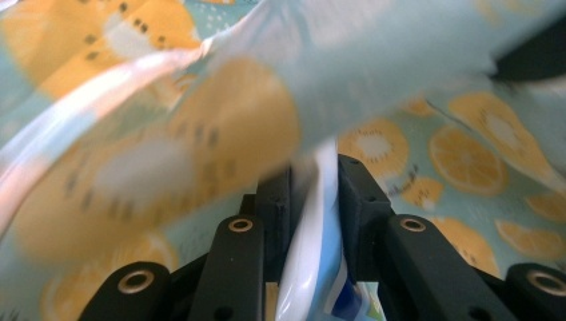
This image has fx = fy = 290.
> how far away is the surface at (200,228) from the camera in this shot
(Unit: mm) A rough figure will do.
127 mm
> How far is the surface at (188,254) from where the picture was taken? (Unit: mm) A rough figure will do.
117 mm
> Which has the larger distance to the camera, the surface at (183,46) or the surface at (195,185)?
The surface at (183,46)
